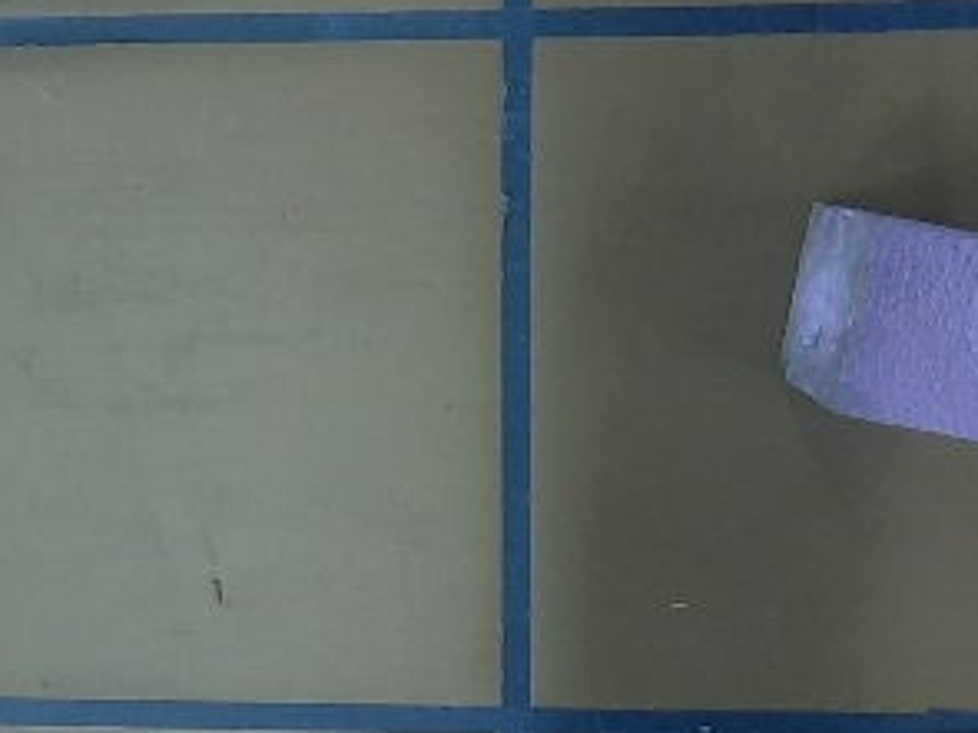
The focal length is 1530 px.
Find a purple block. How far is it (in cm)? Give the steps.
Location: (916, 326)
Opposite edges: (899, 426), (937, 227)
Span in the image = sqrt((937 - 899)^2 + (426 - 227)^2) = 203 px
Real span ≈ 5.8 cm
Distance = focal length * real span / span in the image = 1530 * 5.8 / 203 = 43.7 cm
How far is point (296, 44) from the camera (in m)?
0.51
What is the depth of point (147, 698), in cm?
53.5
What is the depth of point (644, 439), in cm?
51.3
